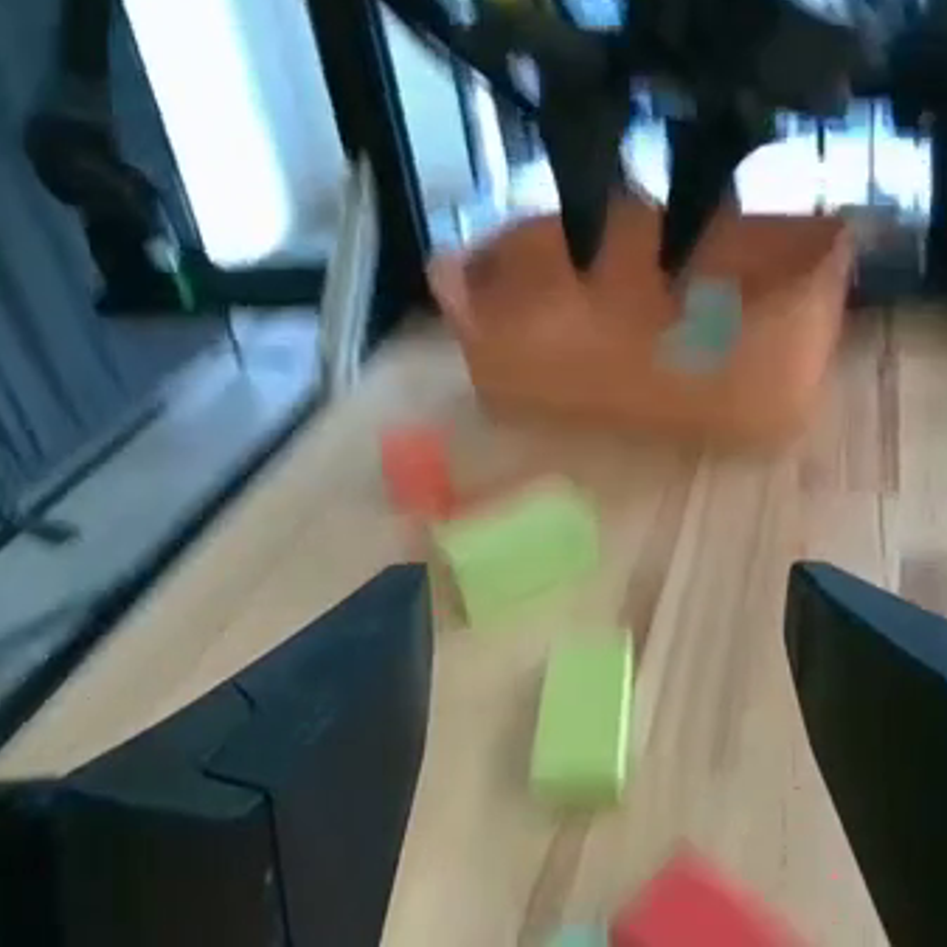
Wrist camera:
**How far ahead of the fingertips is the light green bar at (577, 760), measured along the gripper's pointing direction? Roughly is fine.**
13 centimetres.

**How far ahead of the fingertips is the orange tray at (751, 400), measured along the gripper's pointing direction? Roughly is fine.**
30 centimetres.

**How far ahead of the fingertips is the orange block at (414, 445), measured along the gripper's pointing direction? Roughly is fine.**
30 centimetres.

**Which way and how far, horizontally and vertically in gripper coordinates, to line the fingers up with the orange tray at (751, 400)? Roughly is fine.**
To line the gripper up with the orange tray at (751, 400) in its own frame, it should move 9 centimetres to the right and 7 centimetres down.

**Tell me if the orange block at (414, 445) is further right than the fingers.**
No

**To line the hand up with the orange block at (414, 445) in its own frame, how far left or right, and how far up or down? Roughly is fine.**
It's 7 centimetres to the left and 9 centimetres down in the gripper's frame.

